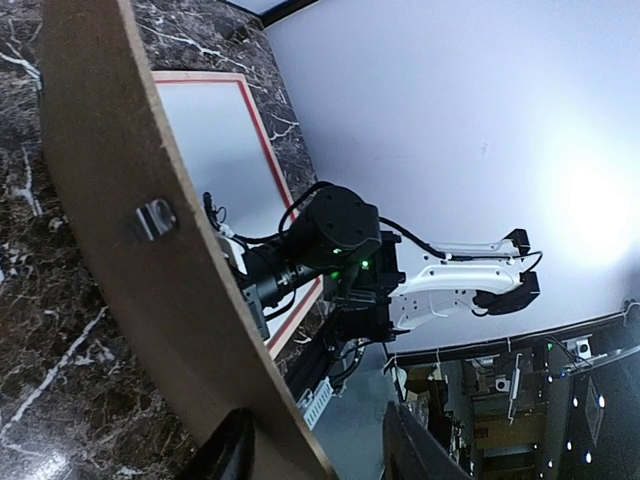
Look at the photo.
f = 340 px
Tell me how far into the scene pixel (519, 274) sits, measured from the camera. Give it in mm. 386
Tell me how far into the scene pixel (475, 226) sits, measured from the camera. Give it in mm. 758
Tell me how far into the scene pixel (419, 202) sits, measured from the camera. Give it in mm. 795
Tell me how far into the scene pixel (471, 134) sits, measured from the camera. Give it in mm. 702
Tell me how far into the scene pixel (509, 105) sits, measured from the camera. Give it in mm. 646
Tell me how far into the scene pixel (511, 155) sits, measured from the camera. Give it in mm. 678
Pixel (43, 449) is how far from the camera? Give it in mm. 193
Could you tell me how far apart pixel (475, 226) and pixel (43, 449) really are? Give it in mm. 868
